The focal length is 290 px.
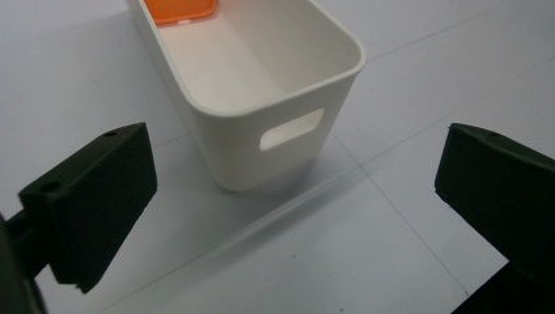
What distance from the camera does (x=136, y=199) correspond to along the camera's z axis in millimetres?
79

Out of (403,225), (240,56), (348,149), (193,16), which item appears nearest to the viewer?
(403,225)

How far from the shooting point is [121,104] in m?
0.241

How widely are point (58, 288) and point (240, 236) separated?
0.109m

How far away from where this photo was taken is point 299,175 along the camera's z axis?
21.5 cm

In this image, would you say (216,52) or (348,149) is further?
(216,52)

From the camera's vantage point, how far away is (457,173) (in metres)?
0.081

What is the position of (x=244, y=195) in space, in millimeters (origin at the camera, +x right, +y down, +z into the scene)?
(-24, 27, 204)

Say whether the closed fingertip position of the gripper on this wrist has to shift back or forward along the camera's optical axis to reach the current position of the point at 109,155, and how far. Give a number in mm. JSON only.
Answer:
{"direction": "back", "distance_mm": 40}

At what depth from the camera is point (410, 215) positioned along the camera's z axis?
0.204 m

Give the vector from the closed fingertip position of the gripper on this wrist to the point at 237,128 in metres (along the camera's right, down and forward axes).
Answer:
(-0.023, -0.008, 0.023)

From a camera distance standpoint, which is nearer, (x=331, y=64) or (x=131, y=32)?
(x=331, y=64)

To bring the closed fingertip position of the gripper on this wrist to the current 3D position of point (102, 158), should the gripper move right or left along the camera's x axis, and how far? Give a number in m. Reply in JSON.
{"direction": "left", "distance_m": 0.046}

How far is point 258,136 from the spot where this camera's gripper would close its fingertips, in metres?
0.040

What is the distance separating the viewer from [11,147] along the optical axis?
21.2cm

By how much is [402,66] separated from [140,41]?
0.267 m

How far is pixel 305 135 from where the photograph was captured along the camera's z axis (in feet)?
0.573

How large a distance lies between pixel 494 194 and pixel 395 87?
22.4cm

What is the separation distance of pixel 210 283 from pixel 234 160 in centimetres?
7.8

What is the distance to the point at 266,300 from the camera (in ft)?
0.554

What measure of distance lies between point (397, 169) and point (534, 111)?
16.5 cm

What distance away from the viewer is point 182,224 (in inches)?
7.48

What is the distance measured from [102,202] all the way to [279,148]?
0.114 m

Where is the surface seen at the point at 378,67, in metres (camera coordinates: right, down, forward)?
(0.102, -0.091, 0.286)

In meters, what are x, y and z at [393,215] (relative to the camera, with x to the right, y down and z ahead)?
(0.083, 0.042, 0.203)

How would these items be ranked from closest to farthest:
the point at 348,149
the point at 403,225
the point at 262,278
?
the point at 262,278
the point at 403,225
the point at 348,149

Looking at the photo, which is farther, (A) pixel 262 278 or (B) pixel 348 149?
(B) pixel 348 149
